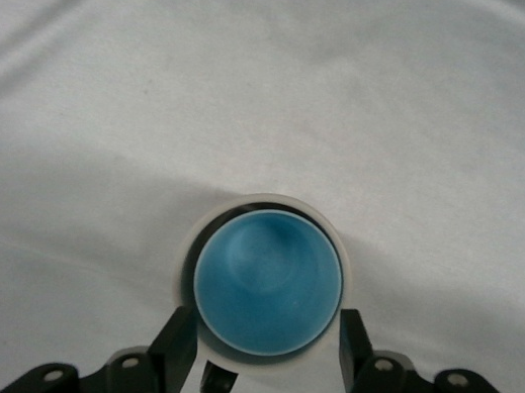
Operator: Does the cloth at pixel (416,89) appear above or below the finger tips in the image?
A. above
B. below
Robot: A
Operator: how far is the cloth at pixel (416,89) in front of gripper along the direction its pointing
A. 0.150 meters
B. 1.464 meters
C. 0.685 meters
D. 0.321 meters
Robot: A
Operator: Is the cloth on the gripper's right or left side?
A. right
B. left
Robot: A
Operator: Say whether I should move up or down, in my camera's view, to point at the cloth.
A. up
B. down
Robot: A
